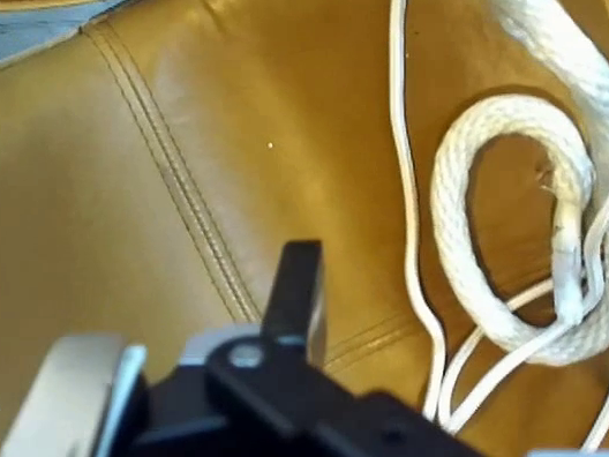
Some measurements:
What's the range from the camera to point (203, 82)?
43.8 centimeters
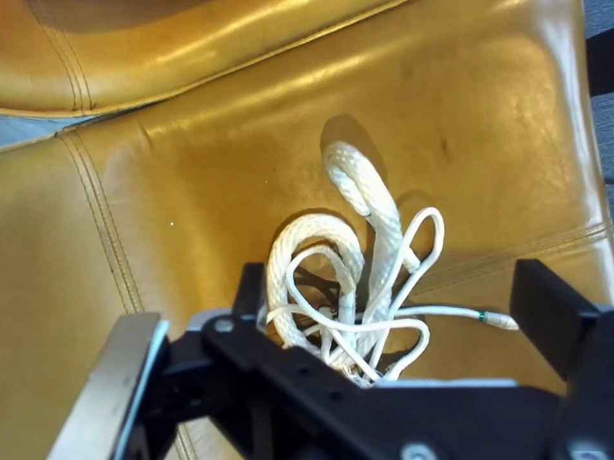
What's the range from the camera to point (105, 103)?
34.8 centimeters
